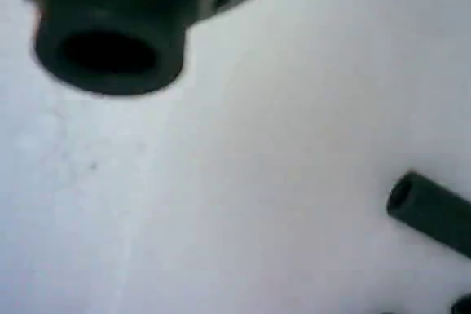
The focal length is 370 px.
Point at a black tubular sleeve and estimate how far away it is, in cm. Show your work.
Location: (460, 224)
Edge pixels: (432, 237), (455, 195)
Size in pixels = √((455 − 432)² + (237 − 195)²) = 48 px
True size ≈ 3.3 cm
Distance from the camera = focal length × true size / size in pixels = 370 × 3.3 / 48 = 25.4 cm
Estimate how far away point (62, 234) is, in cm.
26.2
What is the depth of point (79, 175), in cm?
27.3
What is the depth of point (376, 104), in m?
0.294
